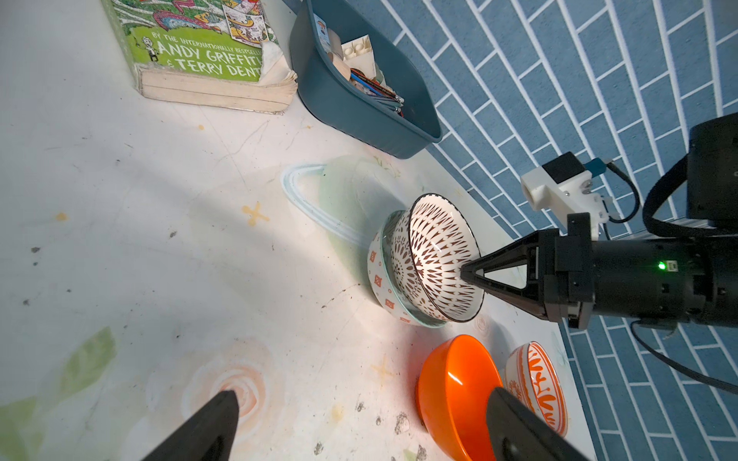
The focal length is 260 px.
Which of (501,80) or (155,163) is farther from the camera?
(501,80)

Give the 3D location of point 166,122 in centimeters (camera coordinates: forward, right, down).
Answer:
(20.1, -15.1, -9.1)

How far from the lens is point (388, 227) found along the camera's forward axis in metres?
0.240

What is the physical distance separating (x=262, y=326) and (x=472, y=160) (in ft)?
1.828

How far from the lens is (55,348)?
0.422ft

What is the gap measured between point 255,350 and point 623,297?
0.810ft

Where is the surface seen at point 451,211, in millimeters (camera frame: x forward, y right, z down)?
(290, 102, -37)

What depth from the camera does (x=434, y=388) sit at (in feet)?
0.759

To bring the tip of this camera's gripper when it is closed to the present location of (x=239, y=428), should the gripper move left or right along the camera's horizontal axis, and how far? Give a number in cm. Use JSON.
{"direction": "left", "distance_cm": 7.8}

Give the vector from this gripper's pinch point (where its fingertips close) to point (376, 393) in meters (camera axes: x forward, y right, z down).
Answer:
(0.150, 0.015, 0.080)

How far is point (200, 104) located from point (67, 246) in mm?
142

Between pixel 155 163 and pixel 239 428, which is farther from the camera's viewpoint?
pixel 155 163

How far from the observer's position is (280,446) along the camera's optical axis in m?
0.178

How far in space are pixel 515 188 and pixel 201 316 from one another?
68.6cm

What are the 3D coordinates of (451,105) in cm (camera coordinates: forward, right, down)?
(49.5, 17.4, -25.3)

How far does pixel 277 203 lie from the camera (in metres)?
0.245

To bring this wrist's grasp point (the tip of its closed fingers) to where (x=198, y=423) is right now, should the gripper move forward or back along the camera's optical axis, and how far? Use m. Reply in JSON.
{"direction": "back", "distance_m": 0.020}

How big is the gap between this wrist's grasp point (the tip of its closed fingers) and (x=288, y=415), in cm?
12.5

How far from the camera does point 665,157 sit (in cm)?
52.2

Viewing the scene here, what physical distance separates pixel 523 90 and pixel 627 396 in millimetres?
683

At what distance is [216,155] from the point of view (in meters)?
0.220

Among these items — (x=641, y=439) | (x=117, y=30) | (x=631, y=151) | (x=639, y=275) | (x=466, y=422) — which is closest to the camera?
(x=639, y=275)

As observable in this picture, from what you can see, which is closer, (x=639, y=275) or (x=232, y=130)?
(x=639, y=275)

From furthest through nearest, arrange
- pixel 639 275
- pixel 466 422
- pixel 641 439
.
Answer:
pixel 641 439
pixel 466 422
pixel 639 275

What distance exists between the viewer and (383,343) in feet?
0.890

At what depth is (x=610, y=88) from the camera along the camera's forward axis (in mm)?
441

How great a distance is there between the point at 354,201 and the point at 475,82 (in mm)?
336
